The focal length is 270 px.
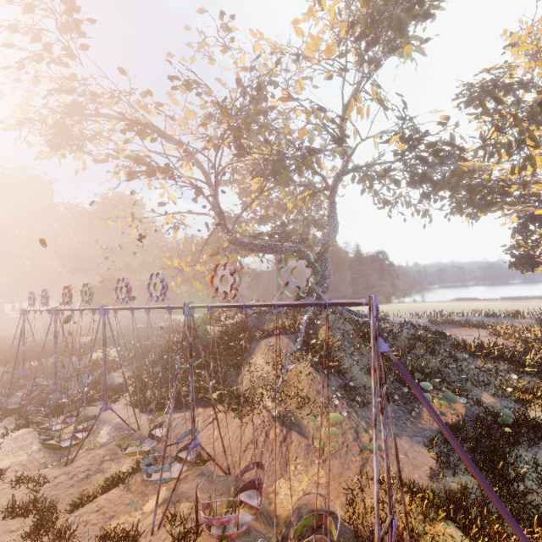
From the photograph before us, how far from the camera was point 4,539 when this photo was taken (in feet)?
24.9

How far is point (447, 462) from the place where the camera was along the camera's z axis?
9852 millimetres

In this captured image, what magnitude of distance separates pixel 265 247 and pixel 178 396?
483 inches

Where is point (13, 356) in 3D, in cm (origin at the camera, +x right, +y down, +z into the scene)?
(-2550, 850, 2680)

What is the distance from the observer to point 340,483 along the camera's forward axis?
9.50 metres

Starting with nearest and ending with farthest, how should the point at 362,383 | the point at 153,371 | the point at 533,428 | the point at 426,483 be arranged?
the point at 426,483, the point at 533,428, the point at 362,383, the point at 153,371

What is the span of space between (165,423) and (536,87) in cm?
4087

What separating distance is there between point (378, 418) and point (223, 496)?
7.86 metres

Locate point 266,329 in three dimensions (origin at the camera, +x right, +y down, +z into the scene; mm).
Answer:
(-322, 4072, 18750)

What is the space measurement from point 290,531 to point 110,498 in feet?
19.7

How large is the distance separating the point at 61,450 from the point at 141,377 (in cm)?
634

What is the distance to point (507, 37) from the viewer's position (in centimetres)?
3091

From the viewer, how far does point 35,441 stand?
13297 millimetres

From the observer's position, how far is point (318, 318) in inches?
770

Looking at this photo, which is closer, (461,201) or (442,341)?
(442,341)

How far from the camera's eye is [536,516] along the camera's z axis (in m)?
7.19

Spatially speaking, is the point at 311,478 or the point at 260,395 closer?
the point at 311,478

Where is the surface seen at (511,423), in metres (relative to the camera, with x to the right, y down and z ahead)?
(9.84, 6.24, 11.07)

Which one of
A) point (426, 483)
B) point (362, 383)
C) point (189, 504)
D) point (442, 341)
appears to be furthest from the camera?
point (442, 341)

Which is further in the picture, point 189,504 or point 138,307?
point 138,307

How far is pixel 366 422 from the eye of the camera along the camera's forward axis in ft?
40.8

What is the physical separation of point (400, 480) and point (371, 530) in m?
2.23

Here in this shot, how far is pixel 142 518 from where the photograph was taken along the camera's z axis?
8.45 m
